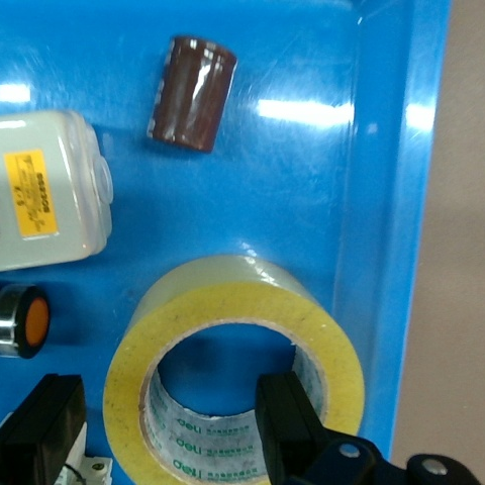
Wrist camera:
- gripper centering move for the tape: Left by 3 mm and down by 31 mm.
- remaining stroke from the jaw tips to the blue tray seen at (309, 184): 34 mm.
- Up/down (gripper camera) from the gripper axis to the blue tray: Up.
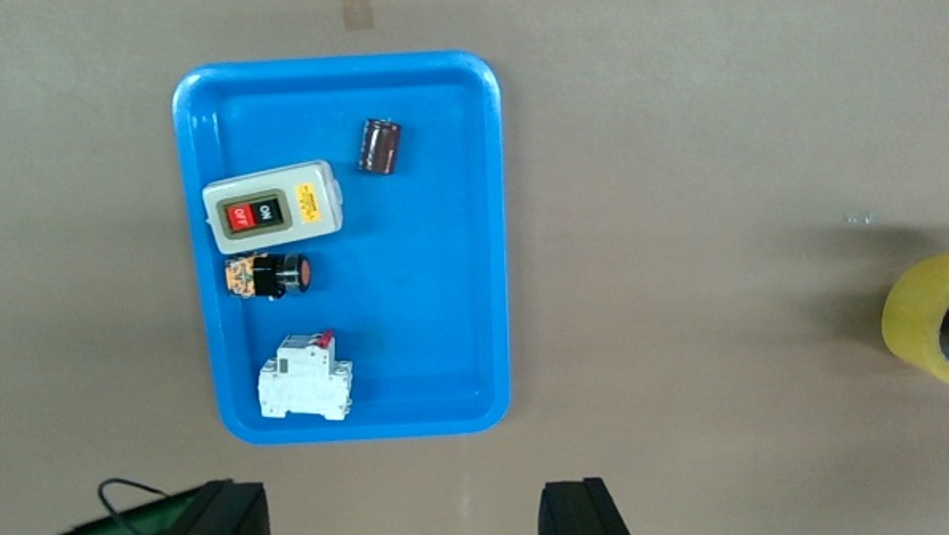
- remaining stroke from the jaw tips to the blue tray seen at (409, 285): 400 mm.
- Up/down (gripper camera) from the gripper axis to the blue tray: Up.
